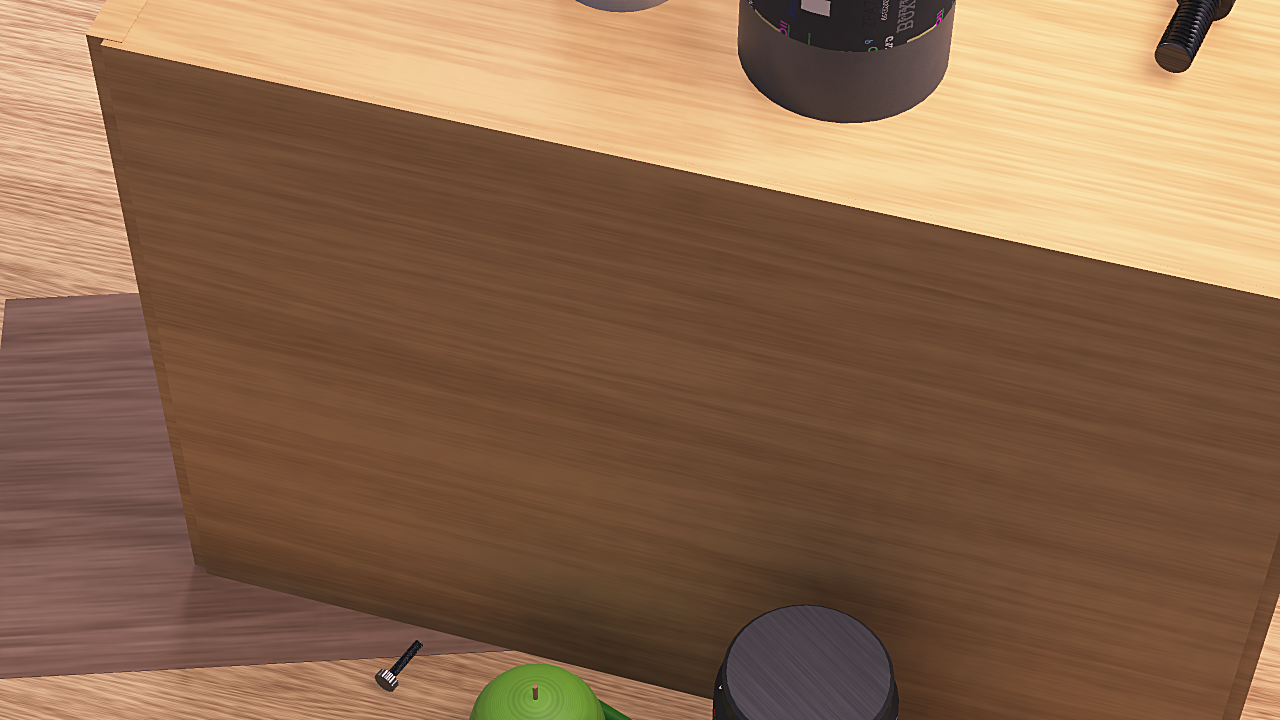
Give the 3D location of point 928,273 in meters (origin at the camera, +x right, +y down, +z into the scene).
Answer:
(0.115, -0.035, 1.103)

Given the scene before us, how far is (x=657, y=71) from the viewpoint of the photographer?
3.723 feet

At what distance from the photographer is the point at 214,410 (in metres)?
1.32

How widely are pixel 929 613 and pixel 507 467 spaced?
207 mm

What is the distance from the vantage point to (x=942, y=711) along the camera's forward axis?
1335 mm

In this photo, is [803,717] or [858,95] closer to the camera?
[858,95]

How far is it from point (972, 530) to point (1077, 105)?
0.677ft

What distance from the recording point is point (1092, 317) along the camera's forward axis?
1.09 meters

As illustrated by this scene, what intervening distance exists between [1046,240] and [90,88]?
774 mm

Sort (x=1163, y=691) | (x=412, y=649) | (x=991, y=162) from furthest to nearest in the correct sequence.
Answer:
(x=412, y=649)
(x=1163, y=691)
(x=991, y=162)

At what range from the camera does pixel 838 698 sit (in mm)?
1221

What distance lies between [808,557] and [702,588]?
0.220 ft

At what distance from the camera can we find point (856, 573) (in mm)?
1270

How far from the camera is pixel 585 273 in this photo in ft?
3.82

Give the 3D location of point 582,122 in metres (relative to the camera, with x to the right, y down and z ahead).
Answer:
(-0.023, -0.096, 1.116)

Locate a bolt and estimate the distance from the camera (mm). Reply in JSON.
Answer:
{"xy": [390, 675], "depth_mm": 1382}

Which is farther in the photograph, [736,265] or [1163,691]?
[1163,691]

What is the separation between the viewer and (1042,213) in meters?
1.08
